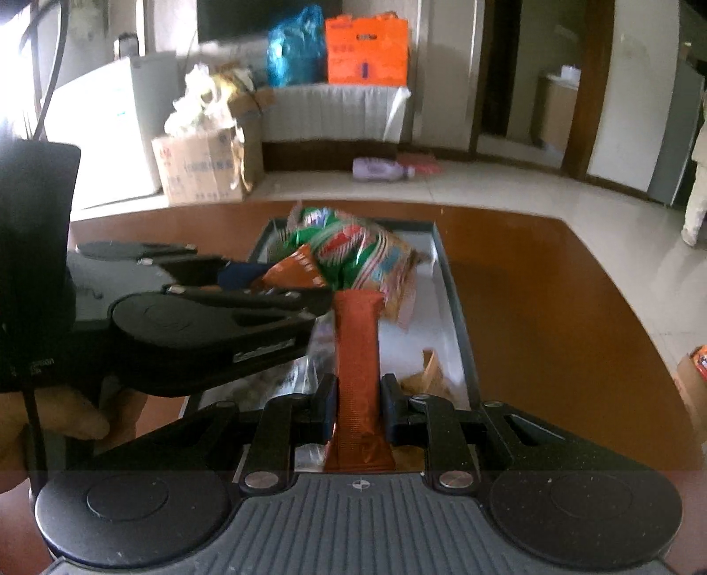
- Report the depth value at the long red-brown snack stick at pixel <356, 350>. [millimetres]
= 142
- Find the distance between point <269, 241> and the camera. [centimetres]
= 31.2
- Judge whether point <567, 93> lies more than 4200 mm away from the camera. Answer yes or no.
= No.
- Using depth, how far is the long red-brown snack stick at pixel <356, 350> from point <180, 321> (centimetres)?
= 7.4
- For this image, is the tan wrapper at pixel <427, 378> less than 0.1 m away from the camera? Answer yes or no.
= No.
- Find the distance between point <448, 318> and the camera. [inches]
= 9.5
